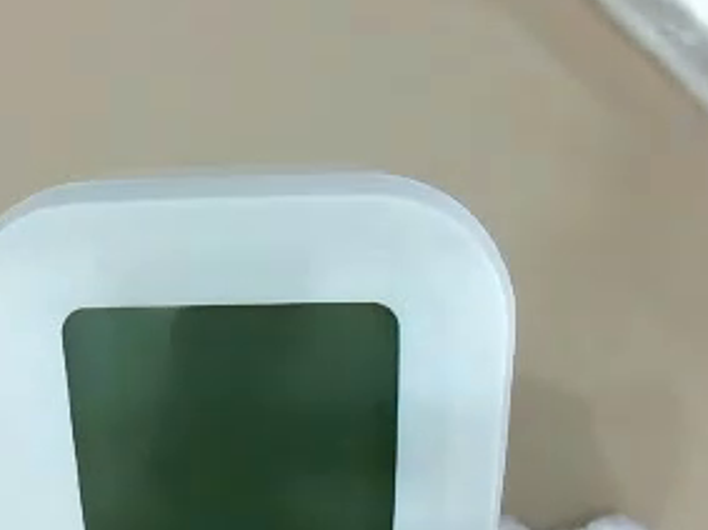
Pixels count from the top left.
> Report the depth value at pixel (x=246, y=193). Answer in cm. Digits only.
9.7
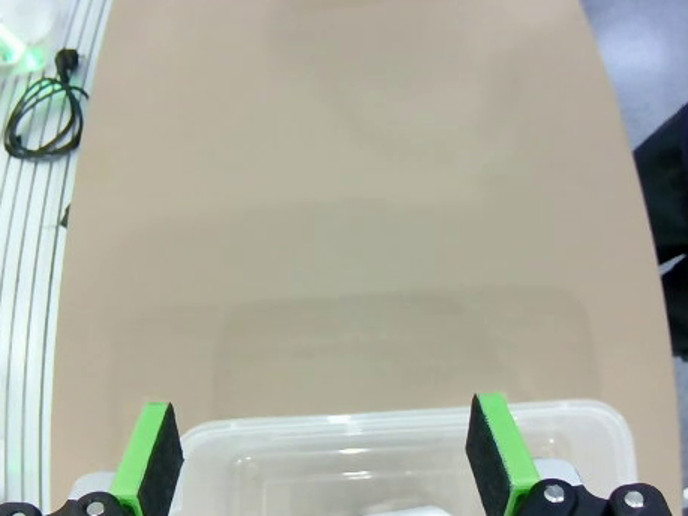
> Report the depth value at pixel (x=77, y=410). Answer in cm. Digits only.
47.3
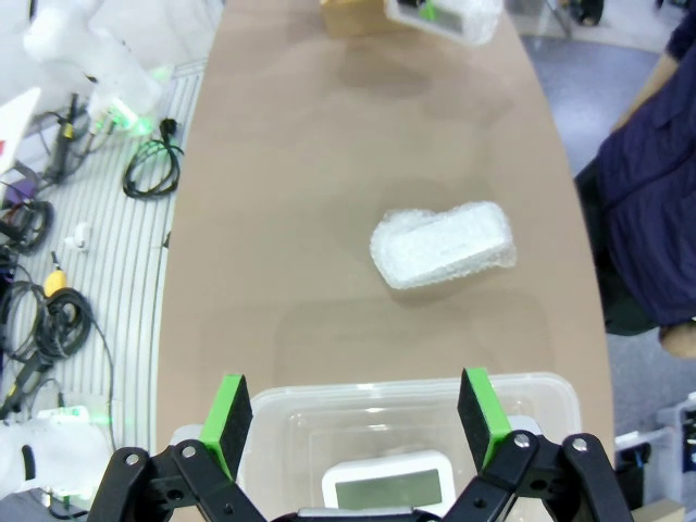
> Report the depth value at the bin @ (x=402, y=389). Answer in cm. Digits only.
35.0
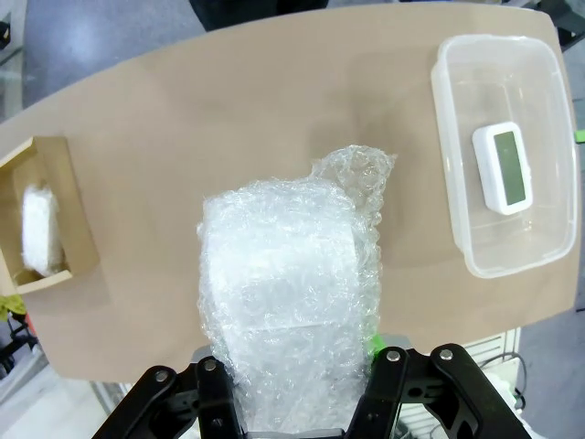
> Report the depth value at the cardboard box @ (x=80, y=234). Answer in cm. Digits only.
49.7
